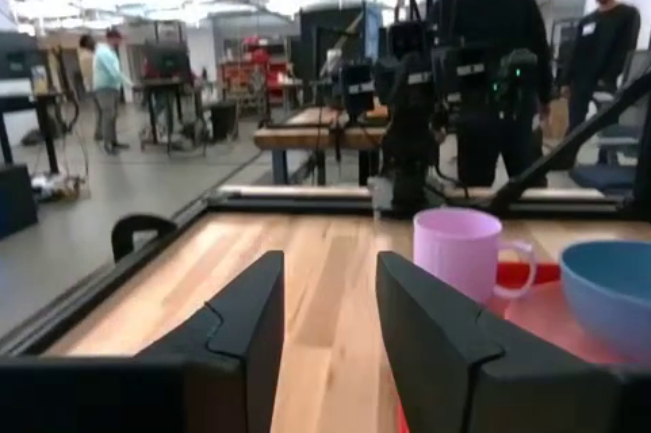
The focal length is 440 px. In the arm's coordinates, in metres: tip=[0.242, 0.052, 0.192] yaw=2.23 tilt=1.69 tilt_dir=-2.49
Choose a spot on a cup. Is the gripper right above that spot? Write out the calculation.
Cup: at (448, 246)
Where the gripper would land: below the picture
Offset right in the picture ~ 0.146 m
Offset up in the picture ~ 0.346 m
Picture right, in the arm's axes = (cos(yaw), sin(yaw)) = (cos(2.23), sin(2.23)) = (-0.612, 0.790)
Picture up, in the arm's axes = (-sin(yaw), cos(yaw)) = (-0.790, -0.612)
Move = offset right * picture right + offset up * picture up = 0.146 * (-0.612, 0.790) + 0.346 * (-0.790, -0.612) = (-0.363, -0.096) m
Goal = tip + move = (0.242, 0.052) + (-0.363, -0.096) = (-0.121, -0.044) m
Length of the move = sqrt((-0.363)**2 + (-0.096)**2) = 0.375 m
Lined up (within 0.02 m)? 0.375 >= 0.02, so no
